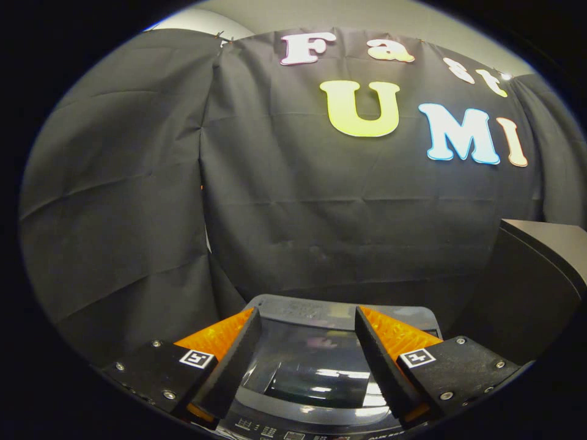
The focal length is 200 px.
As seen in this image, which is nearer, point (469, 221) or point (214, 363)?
point (214, 363)

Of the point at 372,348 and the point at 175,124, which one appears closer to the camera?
the point at 372,348

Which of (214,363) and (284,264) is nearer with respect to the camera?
(214,363)

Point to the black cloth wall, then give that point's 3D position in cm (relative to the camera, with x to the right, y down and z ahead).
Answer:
(307, 214), at (4.1, -1.9, 57.9)

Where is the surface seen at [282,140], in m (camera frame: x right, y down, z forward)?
(-0.036, -0.266, 0.542)

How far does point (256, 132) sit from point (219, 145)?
0.12 meters

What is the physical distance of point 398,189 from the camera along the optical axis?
0.54m

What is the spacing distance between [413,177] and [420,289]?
435mm

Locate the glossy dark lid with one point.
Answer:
(313, 360)

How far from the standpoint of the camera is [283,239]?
0.60 meters

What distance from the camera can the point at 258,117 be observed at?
527mm

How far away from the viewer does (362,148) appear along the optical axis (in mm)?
534

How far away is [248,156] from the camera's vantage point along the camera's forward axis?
54.8 centimetres

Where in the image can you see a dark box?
(534,275)

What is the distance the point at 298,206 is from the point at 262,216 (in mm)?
113

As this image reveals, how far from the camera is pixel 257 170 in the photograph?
558 mm

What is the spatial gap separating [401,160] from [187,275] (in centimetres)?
79.1

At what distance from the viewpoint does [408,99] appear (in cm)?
46.8

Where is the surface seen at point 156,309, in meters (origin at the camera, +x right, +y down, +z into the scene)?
(-0.452, 0.316, 0.465)

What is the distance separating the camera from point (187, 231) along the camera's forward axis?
21.91 inches
